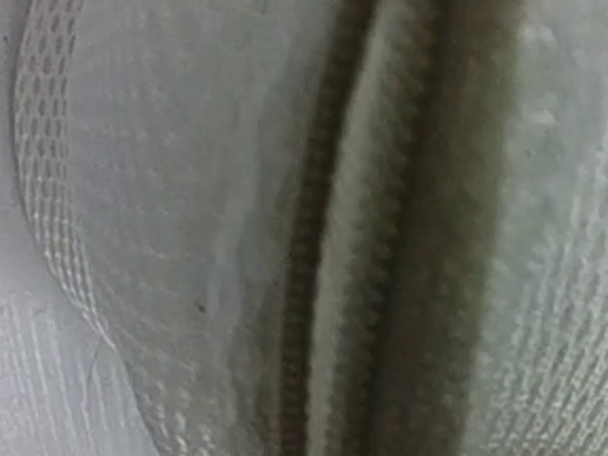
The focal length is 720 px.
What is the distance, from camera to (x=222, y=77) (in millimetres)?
69

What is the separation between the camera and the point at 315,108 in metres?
0.06

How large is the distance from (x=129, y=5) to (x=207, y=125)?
1.9 cm

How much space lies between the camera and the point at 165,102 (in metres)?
0.07

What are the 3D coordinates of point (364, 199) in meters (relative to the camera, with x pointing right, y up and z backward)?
(0.005, 0.003, -0.064)

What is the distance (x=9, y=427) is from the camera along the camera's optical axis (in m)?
0.16

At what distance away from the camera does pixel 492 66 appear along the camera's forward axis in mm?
59

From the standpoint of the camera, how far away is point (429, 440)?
6.8cm

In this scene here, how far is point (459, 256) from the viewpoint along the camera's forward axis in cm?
6.3

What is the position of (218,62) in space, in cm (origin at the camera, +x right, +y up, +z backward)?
(-0.8, 1.6, -6.9)

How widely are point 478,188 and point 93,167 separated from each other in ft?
0.16

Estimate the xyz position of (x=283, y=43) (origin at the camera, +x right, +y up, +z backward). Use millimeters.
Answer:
(-2, 17, -64)

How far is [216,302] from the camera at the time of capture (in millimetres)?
75

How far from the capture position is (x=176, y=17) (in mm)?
71

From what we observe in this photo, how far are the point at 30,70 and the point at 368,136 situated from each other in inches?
4.30

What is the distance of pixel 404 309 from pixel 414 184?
11 millimetres
